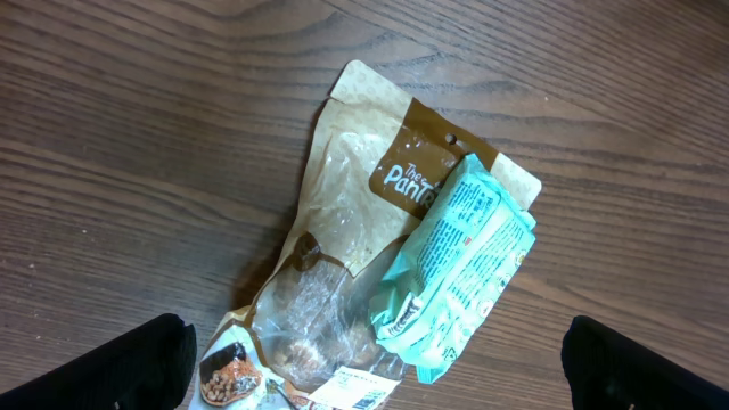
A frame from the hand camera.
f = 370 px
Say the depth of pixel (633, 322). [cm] roughly 30.2 cm
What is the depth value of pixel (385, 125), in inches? roughly 8.6 in
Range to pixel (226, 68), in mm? roughly 204 mm
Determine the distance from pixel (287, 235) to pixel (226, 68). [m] roughly 0.103 m
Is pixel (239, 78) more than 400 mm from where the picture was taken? nope
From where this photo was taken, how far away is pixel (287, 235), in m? roughly 0.235 m
